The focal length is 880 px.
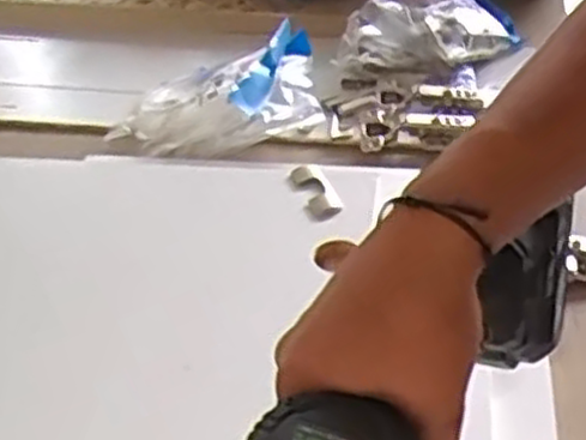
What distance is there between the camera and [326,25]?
1.084 meters

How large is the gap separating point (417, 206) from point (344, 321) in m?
0.054

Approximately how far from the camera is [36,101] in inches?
38.05

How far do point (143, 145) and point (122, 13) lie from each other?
0.324 m

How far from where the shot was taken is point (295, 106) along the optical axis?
2.861ft

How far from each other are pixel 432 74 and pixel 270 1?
256 mm

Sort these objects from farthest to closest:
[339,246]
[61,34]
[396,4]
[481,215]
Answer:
[61,34] → [396,4] → [339,246] → [481,215]

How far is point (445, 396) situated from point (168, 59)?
0.764 meters

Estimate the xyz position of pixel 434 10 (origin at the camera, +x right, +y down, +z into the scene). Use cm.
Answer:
(15.7, -23.3, 95.8)

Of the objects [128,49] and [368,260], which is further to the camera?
[128,49]

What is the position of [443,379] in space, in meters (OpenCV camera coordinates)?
(0.059, 0.062, 0.344)

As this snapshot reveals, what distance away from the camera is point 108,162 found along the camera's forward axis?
82.1 centimetres

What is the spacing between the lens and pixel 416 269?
0.342 m

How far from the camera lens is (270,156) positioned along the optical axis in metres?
0.846

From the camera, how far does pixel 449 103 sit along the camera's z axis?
0.893 metres

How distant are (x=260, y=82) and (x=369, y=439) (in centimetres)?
55.7

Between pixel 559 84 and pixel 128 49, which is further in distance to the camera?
pixel 128 49

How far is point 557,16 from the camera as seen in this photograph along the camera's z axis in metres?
1.138

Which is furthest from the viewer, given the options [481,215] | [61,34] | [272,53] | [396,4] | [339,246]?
[61,34]

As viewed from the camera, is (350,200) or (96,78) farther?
(96,78)

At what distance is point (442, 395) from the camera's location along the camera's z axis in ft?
1.126

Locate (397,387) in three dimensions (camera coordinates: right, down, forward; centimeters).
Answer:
(4.1, 6.4, 34.0)

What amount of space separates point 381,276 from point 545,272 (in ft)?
0.417
